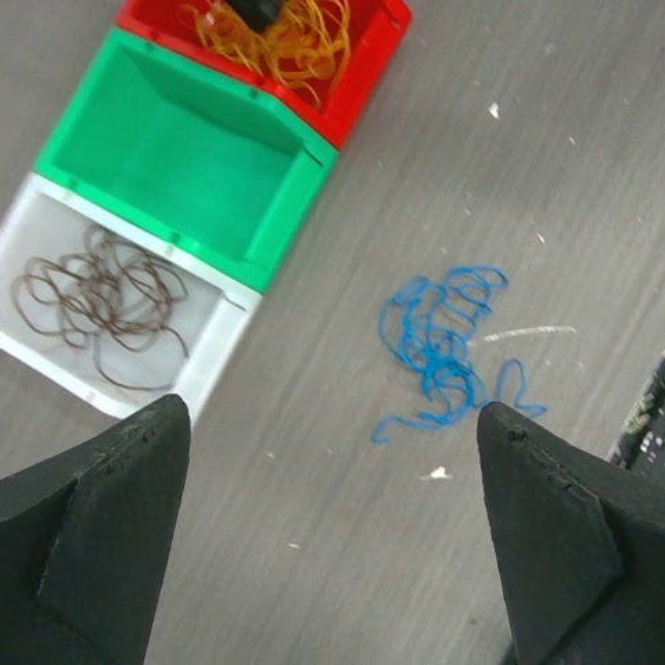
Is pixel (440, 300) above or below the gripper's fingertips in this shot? Pixel (440, 300) appears above the gripper's fingertips in the shot.
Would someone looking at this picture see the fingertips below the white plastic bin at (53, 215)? Yes.
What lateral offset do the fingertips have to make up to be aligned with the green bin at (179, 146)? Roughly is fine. Probably 13cm to the left.
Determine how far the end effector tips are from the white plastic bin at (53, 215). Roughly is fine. 38cm away.
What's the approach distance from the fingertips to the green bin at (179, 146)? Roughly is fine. Roughly 36cm ahead of the tips.
